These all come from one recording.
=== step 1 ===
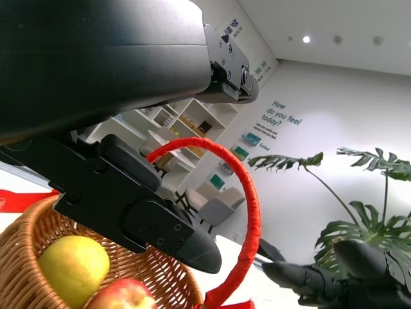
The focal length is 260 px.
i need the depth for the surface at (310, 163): 2.12 m
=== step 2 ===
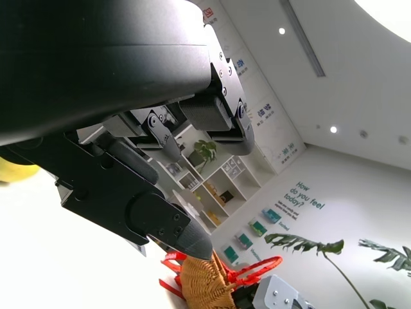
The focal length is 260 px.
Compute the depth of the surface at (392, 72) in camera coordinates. 2.25 m
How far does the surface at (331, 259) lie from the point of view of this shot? 2.76 m
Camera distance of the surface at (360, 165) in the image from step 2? 3.41 m
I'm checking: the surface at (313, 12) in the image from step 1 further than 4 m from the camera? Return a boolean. false
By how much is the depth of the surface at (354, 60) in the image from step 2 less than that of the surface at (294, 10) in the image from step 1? 0.50 m
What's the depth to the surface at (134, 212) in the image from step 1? 0.09 m
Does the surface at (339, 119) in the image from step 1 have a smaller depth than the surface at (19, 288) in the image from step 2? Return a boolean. false
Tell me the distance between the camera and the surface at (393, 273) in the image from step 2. 2.33 m
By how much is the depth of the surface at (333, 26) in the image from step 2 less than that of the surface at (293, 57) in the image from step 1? 1.45 m
